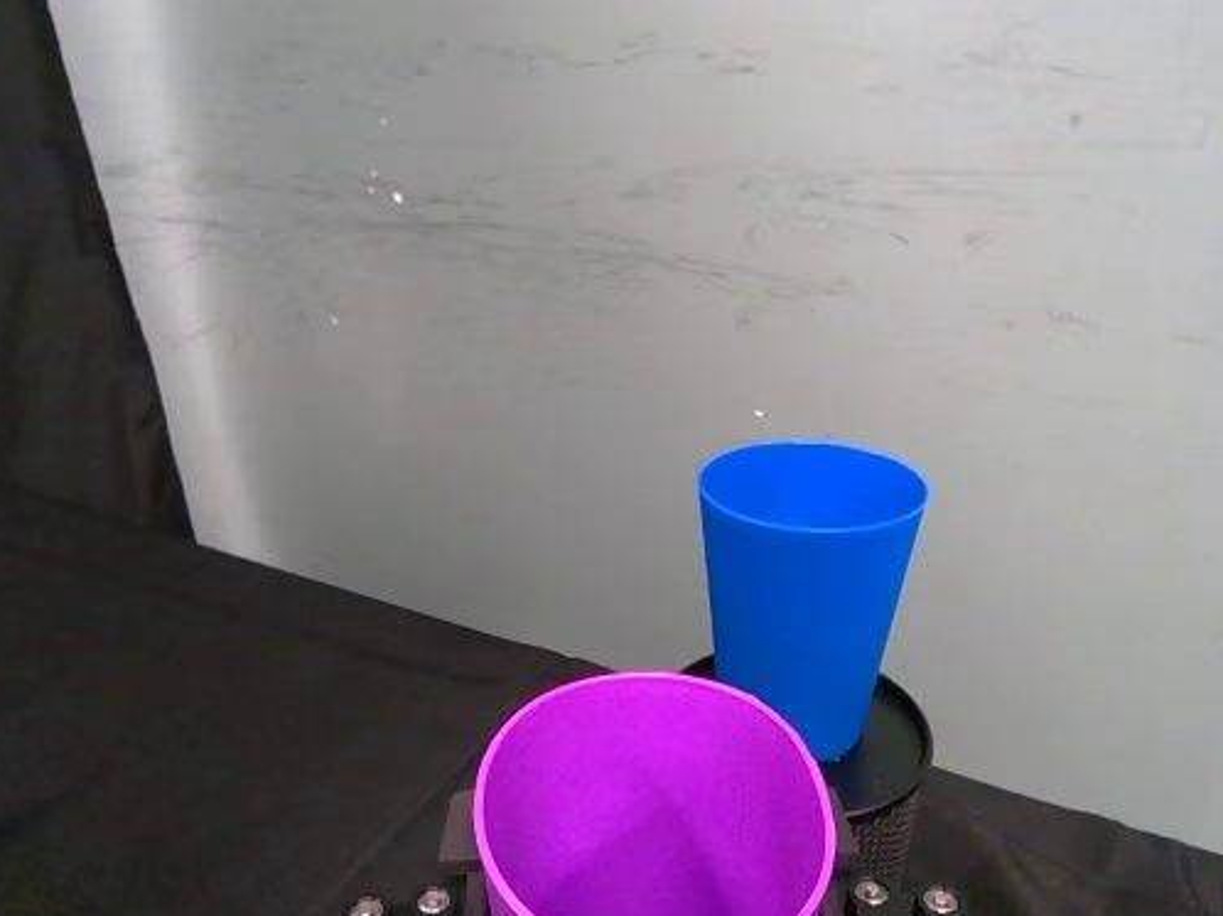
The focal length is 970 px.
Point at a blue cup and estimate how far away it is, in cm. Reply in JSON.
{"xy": [796, 489], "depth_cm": 29.8}
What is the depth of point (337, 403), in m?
0.932
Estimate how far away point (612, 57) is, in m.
0.672
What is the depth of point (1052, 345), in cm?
60.9
